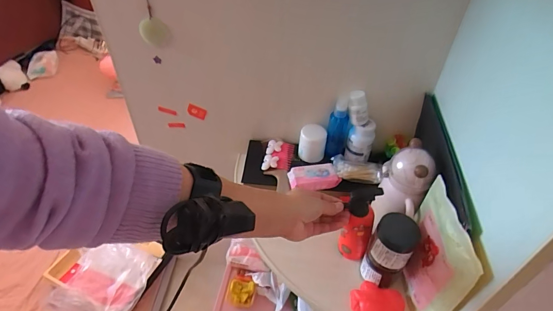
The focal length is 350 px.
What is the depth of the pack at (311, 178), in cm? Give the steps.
Edges: (290, 185), (341, 179)
Physical span ~ 9.7 cm
Span in pixels = sqrt((341 - 290)**2 + (185 - 179)**2) = 51 px
Depth = focal length * physical span / span in pixels = 350 * 9.7 / 51 = 66.6 cm
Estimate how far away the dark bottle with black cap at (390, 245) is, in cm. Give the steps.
Edges: (407, 215), (374, 283)
Physical span ~ 11.6 cm
Span in pixels = sqrt((407 - 374)**2 + (283 - 215)**2) = 76 px
Depth = focal length * physical span / span in pixels = 350 * 11.6 / 76 = 53.4 cm
